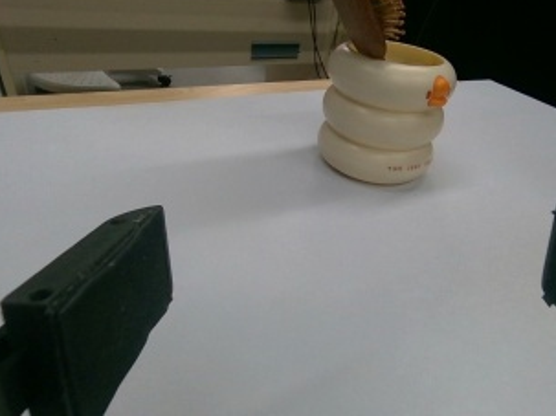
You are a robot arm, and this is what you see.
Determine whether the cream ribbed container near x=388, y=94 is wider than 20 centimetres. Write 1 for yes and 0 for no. 0
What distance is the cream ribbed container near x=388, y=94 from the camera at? 28.7 centimetres.
